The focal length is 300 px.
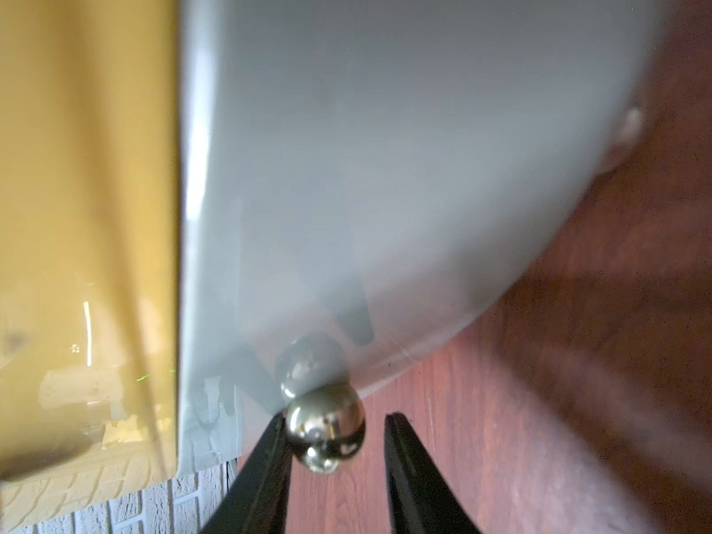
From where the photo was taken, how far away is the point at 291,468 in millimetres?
71

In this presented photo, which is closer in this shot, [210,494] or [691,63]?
[691,63]

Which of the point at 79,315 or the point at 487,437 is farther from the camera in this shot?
the point at 487,437

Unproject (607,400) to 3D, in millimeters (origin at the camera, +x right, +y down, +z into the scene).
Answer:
(64, 32, 80)

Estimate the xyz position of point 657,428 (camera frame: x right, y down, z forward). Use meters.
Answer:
(0.069, 0.035, 0.073)

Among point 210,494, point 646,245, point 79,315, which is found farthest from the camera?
point 210,494

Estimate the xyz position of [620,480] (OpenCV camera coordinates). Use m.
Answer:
(0.066, 0.050, 0.079)

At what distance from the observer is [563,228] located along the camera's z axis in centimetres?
8.6

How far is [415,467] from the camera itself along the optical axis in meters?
0.074

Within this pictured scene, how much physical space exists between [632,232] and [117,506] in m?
0.740

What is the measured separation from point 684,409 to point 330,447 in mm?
82

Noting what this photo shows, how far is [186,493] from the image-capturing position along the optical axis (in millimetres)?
552

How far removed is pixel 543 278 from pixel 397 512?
76mm

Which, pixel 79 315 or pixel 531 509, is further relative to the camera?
pixel 531 509

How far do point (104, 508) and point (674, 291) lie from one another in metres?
0.741

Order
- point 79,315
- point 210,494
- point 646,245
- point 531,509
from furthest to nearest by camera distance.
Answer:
point 210,494
point 531,509
point 646,245
point 79,315

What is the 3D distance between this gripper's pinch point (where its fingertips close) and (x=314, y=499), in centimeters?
18.6

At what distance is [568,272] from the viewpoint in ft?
0.281

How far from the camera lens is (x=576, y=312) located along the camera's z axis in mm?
85

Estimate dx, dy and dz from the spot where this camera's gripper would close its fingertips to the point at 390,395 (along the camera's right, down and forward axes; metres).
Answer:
(0.021, 0.010, 0.056)

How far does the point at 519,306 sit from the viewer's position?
9.7cm

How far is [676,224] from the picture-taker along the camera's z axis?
0.223ft

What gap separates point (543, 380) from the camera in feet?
0.304

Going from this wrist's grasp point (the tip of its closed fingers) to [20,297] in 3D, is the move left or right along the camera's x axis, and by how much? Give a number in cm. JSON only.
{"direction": "left", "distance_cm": 5.1}

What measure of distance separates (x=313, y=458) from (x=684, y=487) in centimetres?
8.5

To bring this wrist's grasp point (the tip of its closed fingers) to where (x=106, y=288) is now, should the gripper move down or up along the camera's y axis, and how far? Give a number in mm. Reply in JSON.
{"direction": "up", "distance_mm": 46}

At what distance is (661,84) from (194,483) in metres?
0.745
